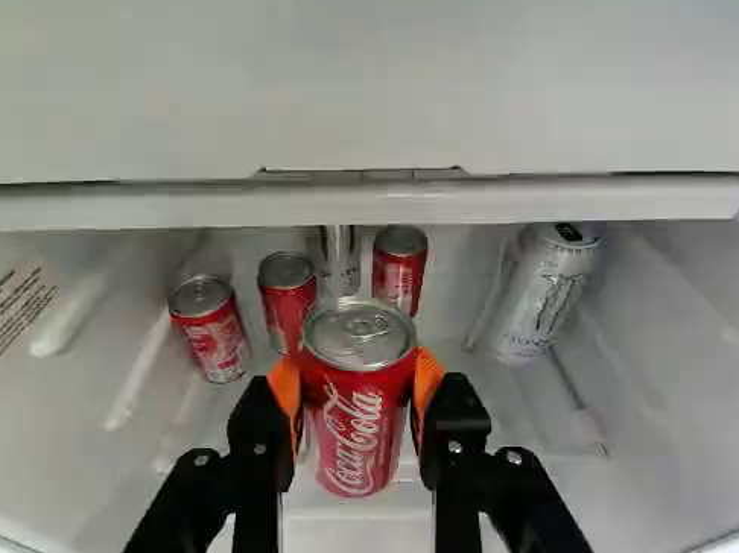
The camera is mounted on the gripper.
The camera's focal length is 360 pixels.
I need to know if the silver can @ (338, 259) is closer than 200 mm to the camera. no
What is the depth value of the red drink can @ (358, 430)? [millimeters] 175 mm
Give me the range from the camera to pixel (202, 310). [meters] 0.302 m
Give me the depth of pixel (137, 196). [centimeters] 14.6 cm
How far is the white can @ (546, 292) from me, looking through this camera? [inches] 12.9 in
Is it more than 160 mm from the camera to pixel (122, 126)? no
